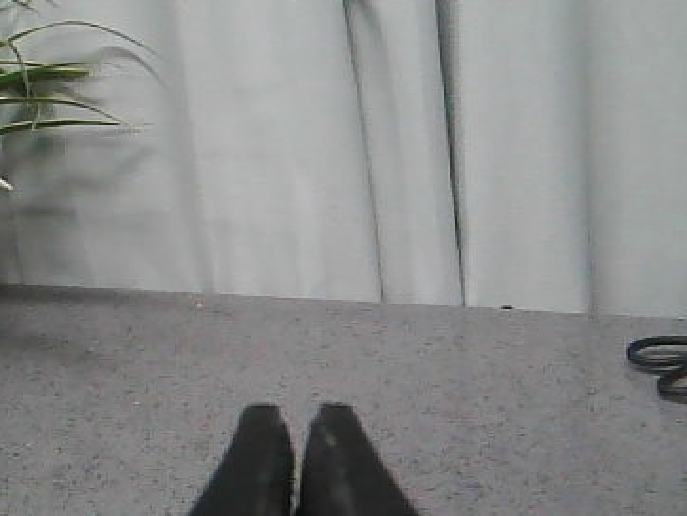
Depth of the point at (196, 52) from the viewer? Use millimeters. 813mm
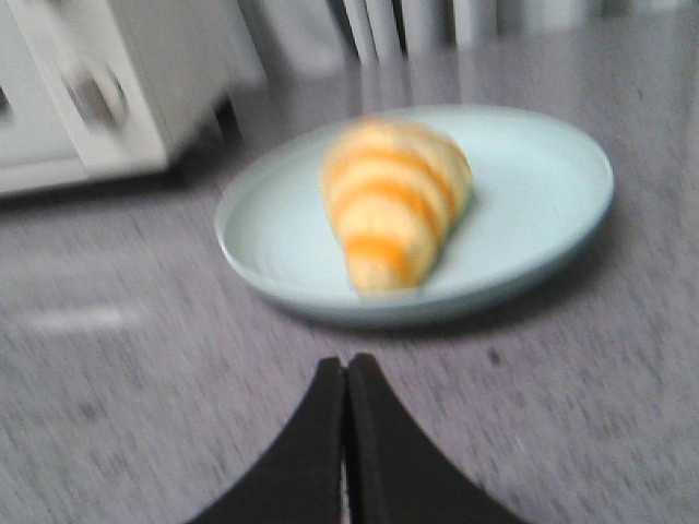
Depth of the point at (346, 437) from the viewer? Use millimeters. 87mm
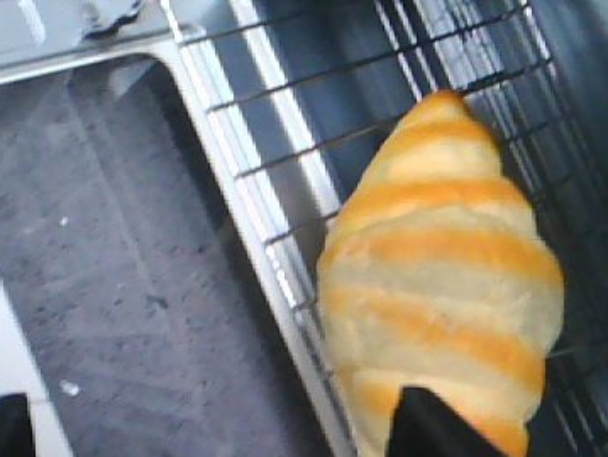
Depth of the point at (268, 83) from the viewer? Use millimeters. 322mm
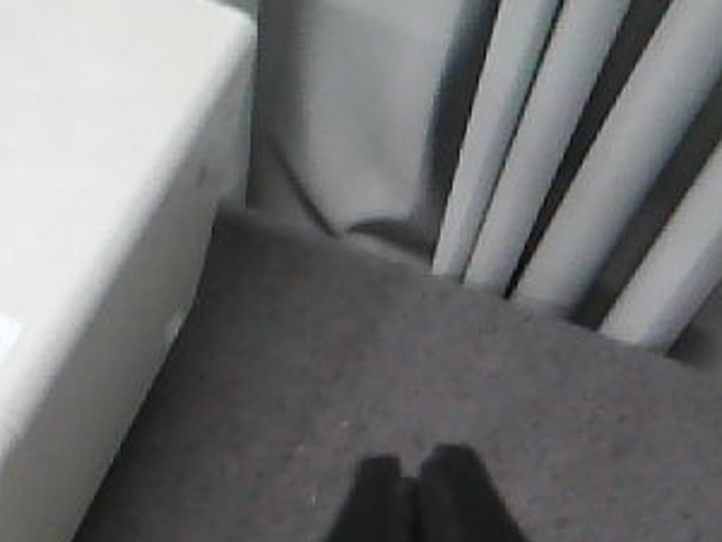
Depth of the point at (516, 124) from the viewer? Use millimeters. 590mm
